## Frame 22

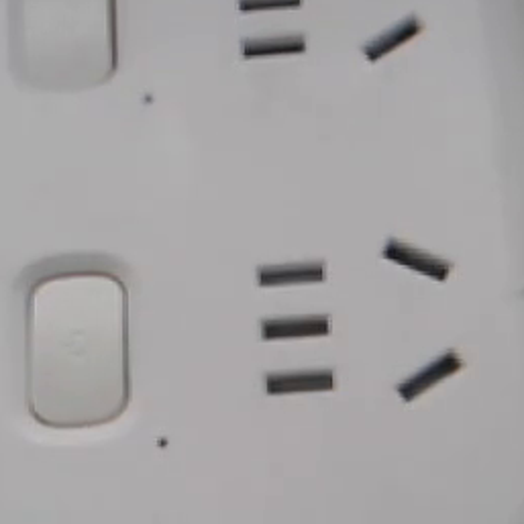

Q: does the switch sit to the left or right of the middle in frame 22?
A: left
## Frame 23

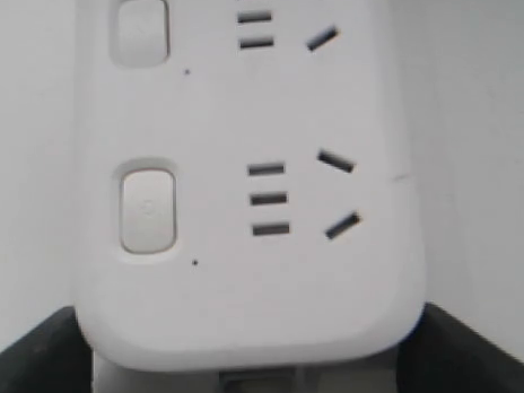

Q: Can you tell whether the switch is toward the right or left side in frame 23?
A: left
